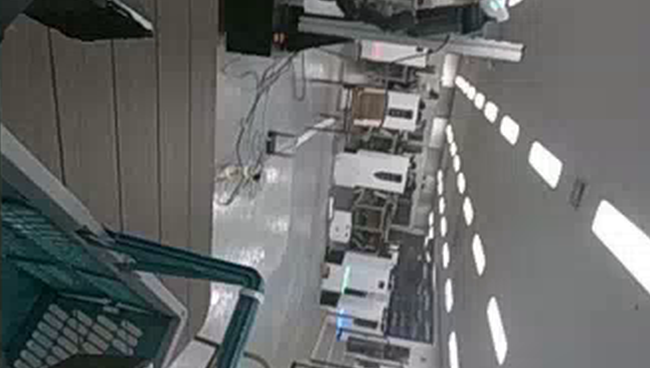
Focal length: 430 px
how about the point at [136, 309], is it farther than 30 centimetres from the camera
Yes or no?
yes

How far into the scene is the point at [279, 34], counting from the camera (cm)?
221.3 centimetres, roughly.

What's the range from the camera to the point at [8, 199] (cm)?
The camera is 28.3 centimetres from the point at [8, 199].

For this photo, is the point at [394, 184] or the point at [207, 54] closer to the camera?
The point at [207, 54] is nearer the lens.

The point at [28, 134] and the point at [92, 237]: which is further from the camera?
The point at [28, 134].

